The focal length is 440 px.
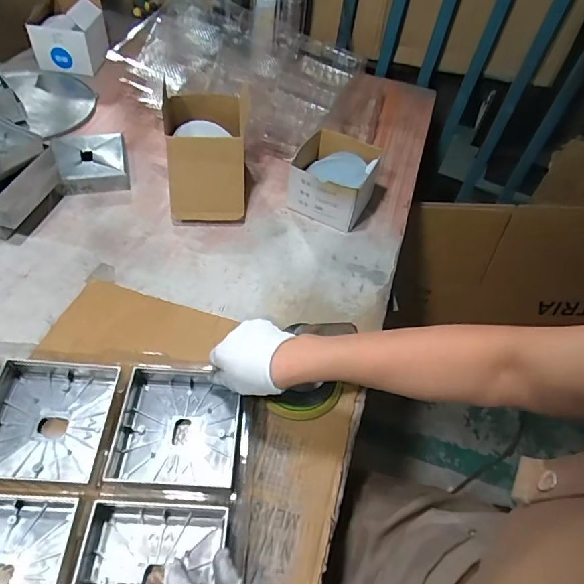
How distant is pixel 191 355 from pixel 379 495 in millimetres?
317

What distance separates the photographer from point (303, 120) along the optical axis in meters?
0.974

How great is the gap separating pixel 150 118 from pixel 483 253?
36.48 inches

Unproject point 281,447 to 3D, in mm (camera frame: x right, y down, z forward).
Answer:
(-13, 191, 543)

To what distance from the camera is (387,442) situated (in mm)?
1316

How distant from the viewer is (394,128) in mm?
1043

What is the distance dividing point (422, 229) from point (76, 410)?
900 millimetres

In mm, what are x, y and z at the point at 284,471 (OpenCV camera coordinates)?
(-8, 214, 528)

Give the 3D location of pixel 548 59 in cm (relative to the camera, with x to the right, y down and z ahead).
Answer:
(65.9, -59.8, 113.7)

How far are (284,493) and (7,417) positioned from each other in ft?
1.099

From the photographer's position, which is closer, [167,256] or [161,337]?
[161,337]

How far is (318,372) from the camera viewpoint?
0.448 metres

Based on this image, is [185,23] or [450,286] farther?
[450,286]

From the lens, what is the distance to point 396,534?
1.688 feet

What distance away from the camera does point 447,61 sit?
1.223 m

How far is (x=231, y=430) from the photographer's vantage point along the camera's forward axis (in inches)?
20.81

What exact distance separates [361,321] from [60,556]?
470 millimetres

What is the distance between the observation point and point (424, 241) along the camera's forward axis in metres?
1.171

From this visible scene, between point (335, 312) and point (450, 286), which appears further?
point (450, 286)

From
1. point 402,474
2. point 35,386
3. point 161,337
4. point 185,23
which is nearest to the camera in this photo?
point 35,386

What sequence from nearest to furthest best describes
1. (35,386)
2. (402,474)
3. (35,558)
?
(35,558) < (35,386) < (402,474)

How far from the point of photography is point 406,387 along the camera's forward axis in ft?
1.413

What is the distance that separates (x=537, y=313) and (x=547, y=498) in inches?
50.86
